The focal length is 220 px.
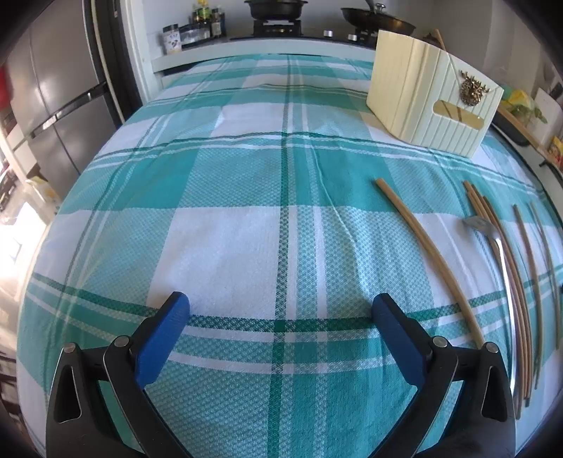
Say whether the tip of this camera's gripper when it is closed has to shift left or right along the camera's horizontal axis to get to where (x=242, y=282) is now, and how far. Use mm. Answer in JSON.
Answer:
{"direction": "left", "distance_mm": 21}

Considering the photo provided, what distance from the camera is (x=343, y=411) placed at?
0.249 feet

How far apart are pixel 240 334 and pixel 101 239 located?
0.136 metres

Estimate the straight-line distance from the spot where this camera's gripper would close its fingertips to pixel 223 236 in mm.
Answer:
48

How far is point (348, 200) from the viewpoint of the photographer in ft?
0.498

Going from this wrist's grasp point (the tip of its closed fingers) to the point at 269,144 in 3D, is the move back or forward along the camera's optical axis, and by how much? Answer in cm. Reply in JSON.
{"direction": "forward", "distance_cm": 6.1}

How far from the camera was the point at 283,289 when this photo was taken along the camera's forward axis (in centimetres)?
11.5

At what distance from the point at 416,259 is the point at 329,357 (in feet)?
0.279

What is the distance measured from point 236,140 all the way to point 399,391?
0.770ft

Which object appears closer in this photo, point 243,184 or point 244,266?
point 244,266

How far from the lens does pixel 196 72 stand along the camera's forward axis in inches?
16.18

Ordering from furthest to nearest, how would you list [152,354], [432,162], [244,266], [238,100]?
[238,100] > [432,162] > [244,266] > [152,354]

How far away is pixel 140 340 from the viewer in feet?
0.210

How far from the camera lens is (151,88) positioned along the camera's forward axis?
501 mm

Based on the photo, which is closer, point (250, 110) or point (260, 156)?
point (260, 156)

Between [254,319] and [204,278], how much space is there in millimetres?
37

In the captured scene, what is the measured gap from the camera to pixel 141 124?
0.793 feet

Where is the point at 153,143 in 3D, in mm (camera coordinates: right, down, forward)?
(-145, -104, 206)

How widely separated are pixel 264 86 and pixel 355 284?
1.079ft

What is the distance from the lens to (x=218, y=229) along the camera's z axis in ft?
0.450

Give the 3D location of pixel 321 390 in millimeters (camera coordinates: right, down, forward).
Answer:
(20, 76, 84)

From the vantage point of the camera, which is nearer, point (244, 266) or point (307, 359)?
point (307, 359)

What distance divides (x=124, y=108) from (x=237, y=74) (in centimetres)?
47.8

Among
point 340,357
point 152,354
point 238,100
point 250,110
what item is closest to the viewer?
point 152,354

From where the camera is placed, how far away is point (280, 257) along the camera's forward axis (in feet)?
0.413

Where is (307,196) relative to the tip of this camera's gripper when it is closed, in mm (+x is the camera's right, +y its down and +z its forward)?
(20, -61, 23)

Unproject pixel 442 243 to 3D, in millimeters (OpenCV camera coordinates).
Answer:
(121, 8, 129)
